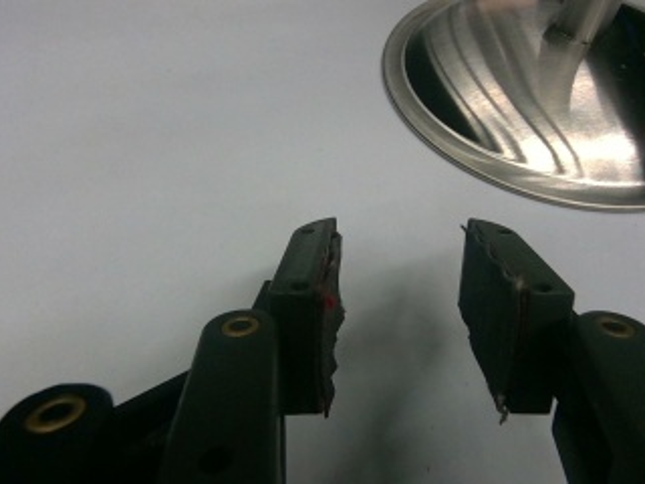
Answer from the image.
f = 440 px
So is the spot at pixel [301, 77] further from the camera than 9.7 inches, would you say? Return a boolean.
False
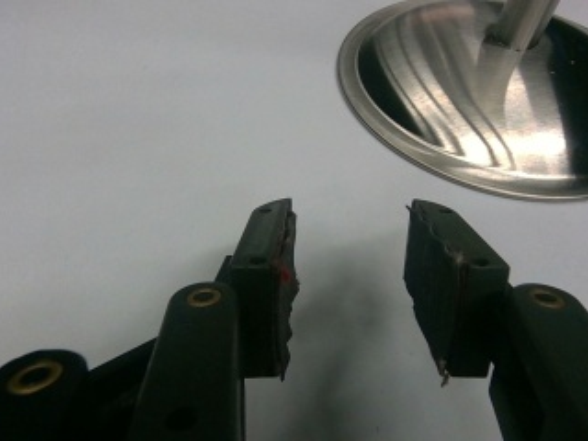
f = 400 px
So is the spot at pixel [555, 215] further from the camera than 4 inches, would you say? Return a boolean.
True
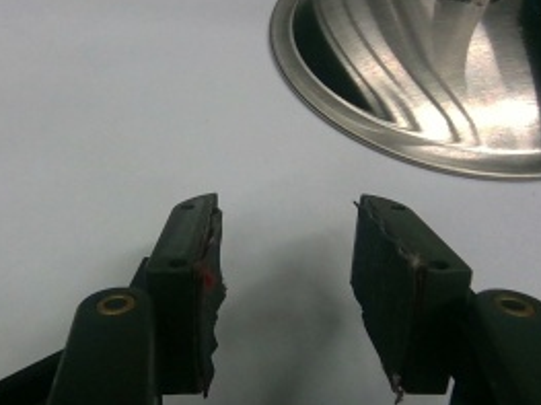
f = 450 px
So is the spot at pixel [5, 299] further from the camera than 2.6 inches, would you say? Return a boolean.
True
